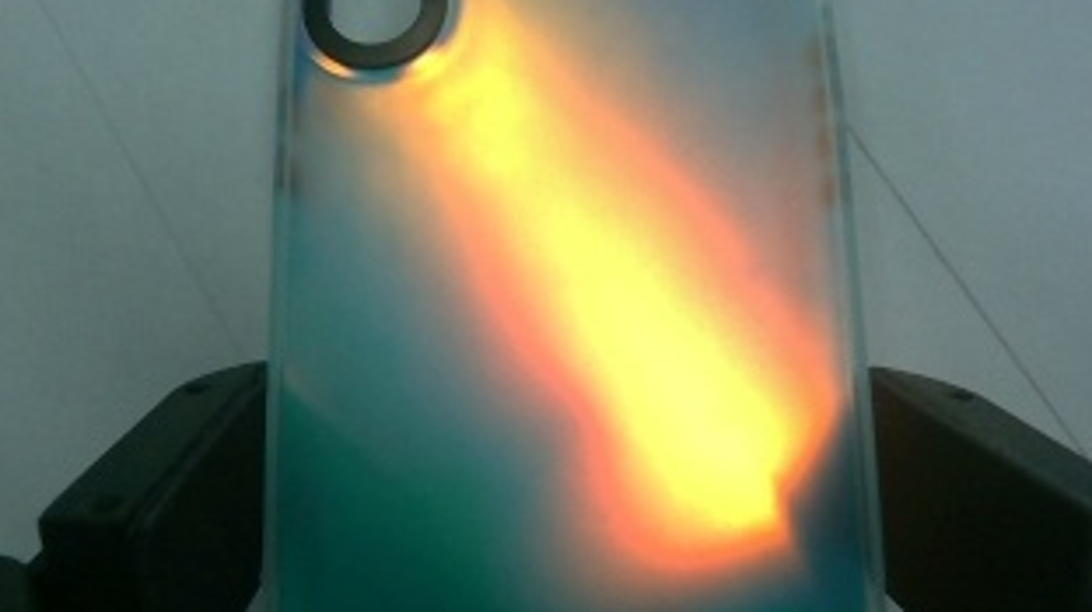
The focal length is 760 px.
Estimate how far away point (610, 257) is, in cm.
8.5
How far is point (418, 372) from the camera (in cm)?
8.4
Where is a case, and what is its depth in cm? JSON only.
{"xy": [565, 393], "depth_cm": 8.2}
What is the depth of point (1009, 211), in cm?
10.8
